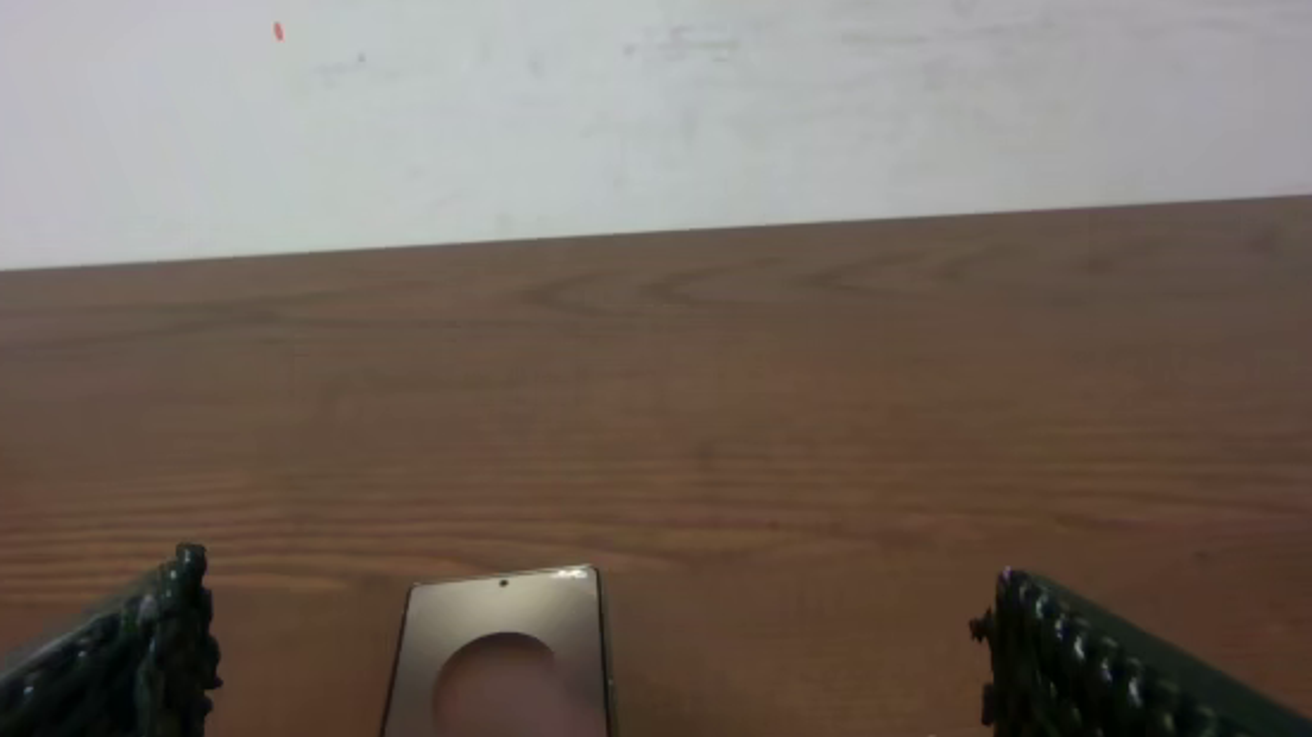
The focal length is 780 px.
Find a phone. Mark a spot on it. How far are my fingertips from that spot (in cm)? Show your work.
Where the fingertips would meet: at (611, 611), depth ≈ 9.5 cm
Phone: at (500, 702), depth ≈ 27.0 cm
Ahead = object depth − fingertip depth = 27.0 − 9.5 = 17.5 cm
Right of the fingertips ≈ -4.1 cm
Down from the fingertips ≈ 9.4 cm
Distance = √(ahead² + right² + down²) = √(17.5² + (-4.1)² + 9.4²) = 20.3 cm
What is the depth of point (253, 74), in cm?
54.2
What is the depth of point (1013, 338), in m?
0.462
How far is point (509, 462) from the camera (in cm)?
38.3
